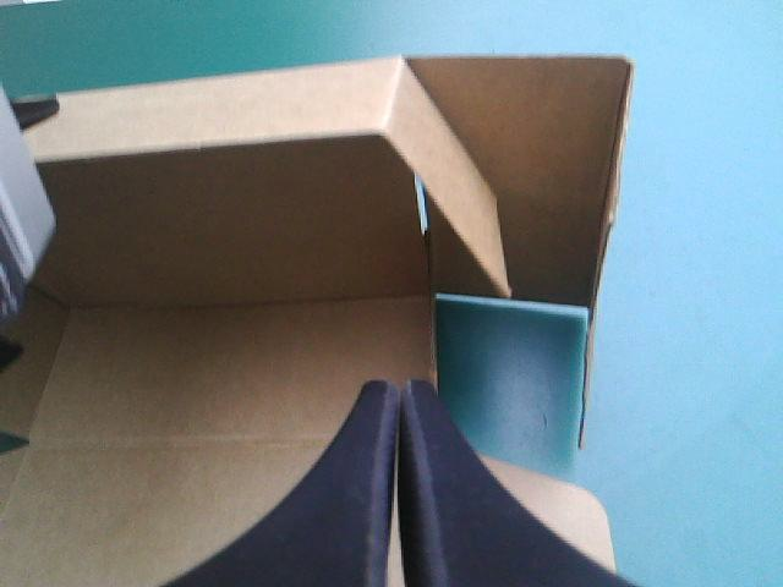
Fingertips to the box at pixel (246, 333), what's the distance (centimeters)? No need to be exact. Approximately 31 cm.
